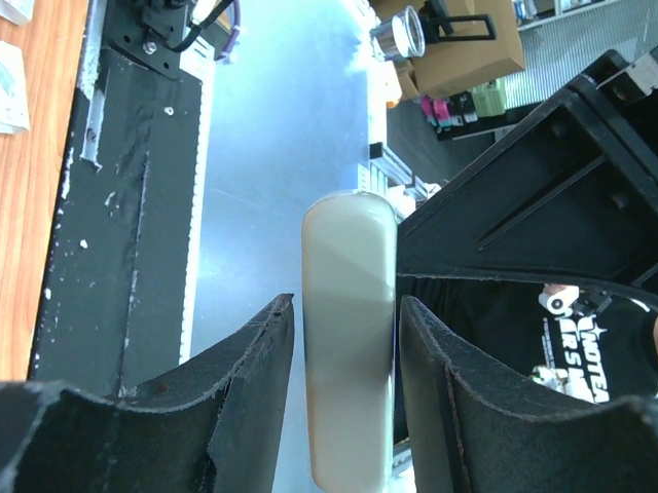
how far away is the spot at [246, 185] from the spot at [575, 173]
Give it in mm. Answer: 404
Please verify whether the lens is less than 900 mm from the spot at [246, 185]. Yes or no? Answer: Yes.
Can you tell if the spot at [472, 241] is more than 80 mm away from the camera? Yes or no? Answer: Yes.
I'm checking: the spot at [607, 327] further than 2000 mm from the camera? Yes or no? Answer: No.
Give an estimate of the distance between the spot at [172, 332] and the spot at [83, 324]. Give it in mm. Answer: 78
What's the camera depth reading for the spot at [575, 173]? Give it in mm. Answer: 136
What's the range from the camera to the spot at [40, 156]? Give it in mm. Answer: 320
